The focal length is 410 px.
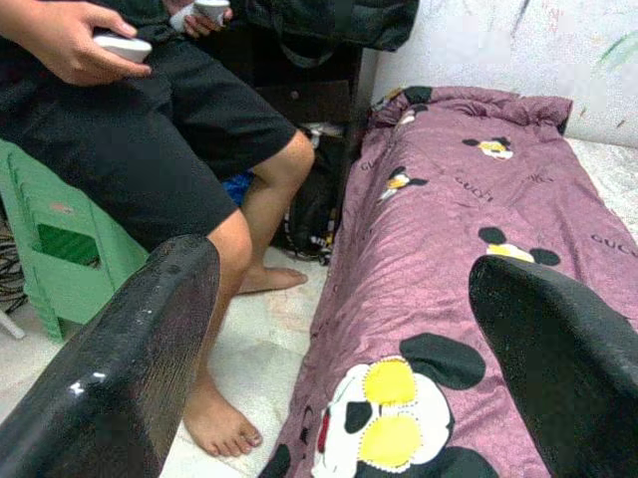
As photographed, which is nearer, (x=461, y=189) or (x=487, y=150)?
(x=461, y=189)

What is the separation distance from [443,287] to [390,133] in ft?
2.62

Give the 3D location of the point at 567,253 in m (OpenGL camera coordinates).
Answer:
(0.454, -0.028, -0.747)

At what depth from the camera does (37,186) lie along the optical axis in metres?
0.78

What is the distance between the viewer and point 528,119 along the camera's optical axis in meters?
1.25

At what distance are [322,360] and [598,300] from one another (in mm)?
675

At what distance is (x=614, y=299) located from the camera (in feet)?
2.12

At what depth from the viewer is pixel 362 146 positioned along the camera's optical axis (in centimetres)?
134.9

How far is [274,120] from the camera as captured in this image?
0.86 m

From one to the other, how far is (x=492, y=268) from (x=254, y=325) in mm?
1053

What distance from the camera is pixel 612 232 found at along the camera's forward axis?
2.702 ft

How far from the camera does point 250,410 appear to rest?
90.8 centimetres

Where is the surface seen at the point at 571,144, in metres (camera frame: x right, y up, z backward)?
(0.803, 0.300, -1.300)

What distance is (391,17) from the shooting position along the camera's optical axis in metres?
0.96

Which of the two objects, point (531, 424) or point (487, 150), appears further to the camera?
point (487, 150)

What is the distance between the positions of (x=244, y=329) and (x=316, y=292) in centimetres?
24.4

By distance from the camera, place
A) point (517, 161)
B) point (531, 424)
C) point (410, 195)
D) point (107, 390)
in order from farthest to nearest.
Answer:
point (517, 161) > point (410, 195) > point (531, 424) > point (107, 390)

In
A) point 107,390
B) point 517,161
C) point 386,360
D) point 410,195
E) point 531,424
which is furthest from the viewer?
point 517,161

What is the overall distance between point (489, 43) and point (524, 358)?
56.62 inches

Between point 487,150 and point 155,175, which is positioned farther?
point 487,150

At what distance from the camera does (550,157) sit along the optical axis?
1096 mm

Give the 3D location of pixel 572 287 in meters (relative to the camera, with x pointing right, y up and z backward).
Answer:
(0.046, -0.009, -0.073)

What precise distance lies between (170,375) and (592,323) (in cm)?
7.1
